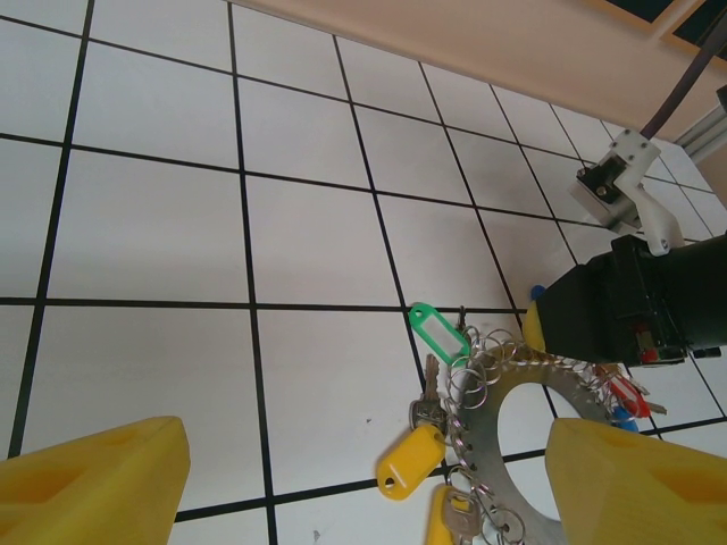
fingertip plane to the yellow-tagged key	4.0 inches
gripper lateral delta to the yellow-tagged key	1.0 inches to the right
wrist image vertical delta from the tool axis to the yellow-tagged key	4.8 inches down
